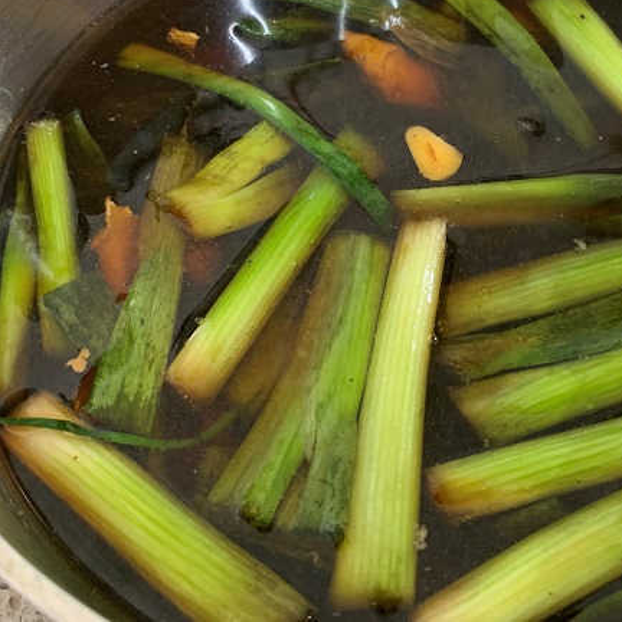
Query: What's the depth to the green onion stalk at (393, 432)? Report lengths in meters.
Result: 0.225 m
